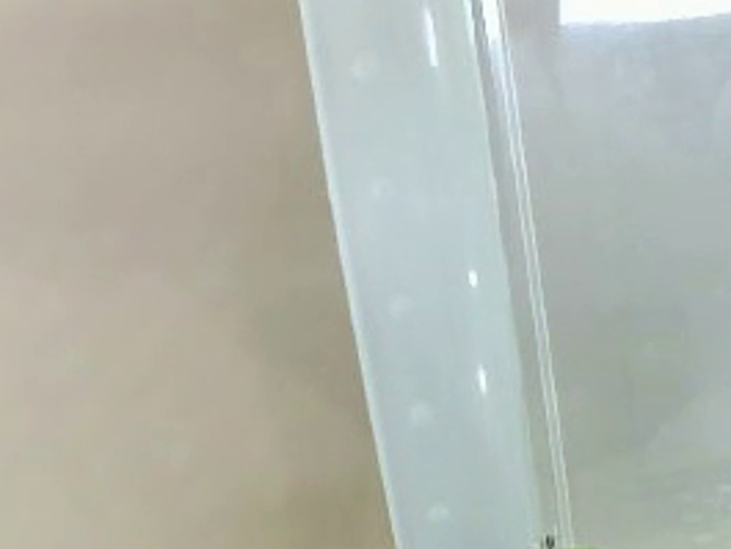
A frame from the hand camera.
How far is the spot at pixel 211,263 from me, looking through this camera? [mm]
That's 189 mm.

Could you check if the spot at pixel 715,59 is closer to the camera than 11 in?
Yes

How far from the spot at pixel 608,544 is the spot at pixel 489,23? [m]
Around 0.109 m, point to point.

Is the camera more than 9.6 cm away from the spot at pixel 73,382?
Yes

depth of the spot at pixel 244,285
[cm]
That's 19.0 cm.

